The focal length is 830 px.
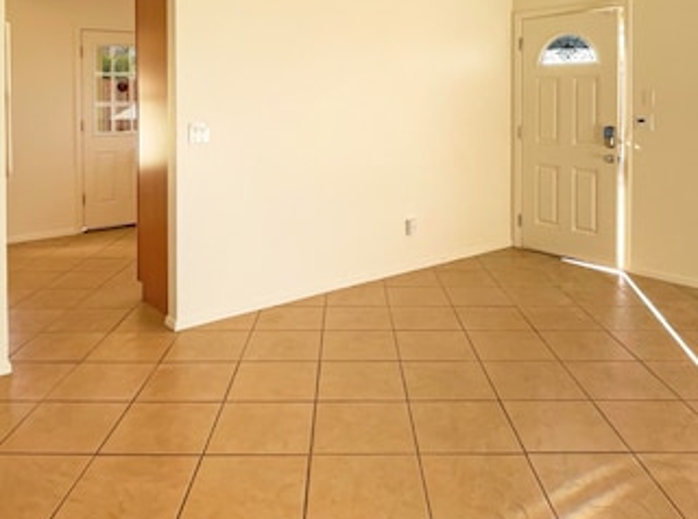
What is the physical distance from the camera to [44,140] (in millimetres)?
8707

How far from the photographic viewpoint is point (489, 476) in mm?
3010

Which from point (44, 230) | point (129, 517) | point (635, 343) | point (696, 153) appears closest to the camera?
point (129, 517)

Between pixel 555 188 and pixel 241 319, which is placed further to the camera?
pixel 555 188

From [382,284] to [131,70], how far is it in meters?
4.95

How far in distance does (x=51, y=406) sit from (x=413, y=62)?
3878 mm

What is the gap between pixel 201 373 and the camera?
13.6ft

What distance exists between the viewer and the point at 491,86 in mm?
7050

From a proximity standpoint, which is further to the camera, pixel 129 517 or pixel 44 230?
pixel 44 230

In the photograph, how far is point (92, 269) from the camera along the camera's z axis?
6909 millimetres

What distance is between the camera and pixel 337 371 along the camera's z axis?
418cm

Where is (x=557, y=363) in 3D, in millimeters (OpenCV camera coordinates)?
(1082, 542, 4374)

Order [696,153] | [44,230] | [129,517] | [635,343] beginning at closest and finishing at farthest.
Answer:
[129,517] → [635,343] → [696,153] → [44,230]

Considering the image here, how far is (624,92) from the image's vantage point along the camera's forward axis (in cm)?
643

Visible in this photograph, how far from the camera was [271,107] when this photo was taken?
5.30 meters

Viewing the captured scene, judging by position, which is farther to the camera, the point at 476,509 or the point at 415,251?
the point at 415,251

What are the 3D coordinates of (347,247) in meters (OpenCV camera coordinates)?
(-0.01, -0.09, 5.98)

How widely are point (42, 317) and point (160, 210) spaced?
1031mm

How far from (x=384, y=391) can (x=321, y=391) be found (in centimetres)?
30

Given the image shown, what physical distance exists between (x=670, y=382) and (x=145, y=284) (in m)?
3.41

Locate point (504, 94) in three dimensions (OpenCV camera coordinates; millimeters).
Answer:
(1328, -1409, 7181)

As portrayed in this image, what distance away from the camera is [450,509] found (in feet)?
9.03

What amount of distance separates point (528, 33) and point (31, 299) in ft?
14.8
